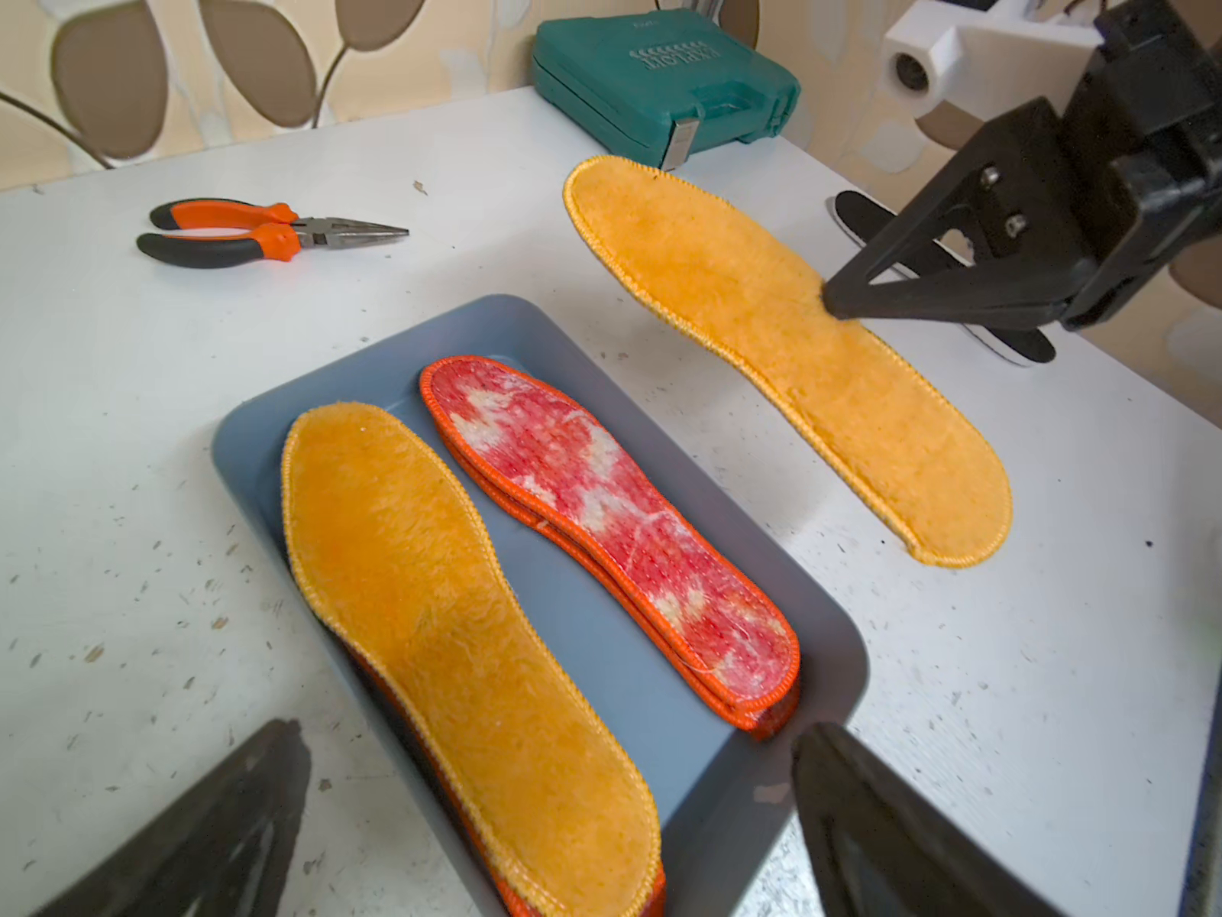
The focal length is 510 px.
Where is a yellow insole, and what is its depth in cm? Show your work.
Pixel: (696, 259)
Endpoints: (592, 159), (1003, 542)
Size in the image = √((1003 − 592)² + (542 − 159)²) = 562 px
True size ≈ 23.6 cm
Distance = focal length × true size ÷ size in the image = 510 × 23.6 ÷ 562 = 21.4 cm
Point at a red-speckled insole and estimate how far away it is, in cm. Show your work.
Pixel: (528, 441)
Endpoints: (443, 360), (794, 698)
Size in the image = √((794 − 443)² + (698 − 360)²) = 487 px
True size ≈ 24.5 cm
Distance = focal length × true size ÷ size in the image = 510 × 24.5 ÷ 487 = 25.7 cm
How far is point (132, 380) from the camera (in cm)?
28.0
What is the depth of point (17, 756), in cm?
18.9
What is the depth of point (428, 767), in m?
0.205
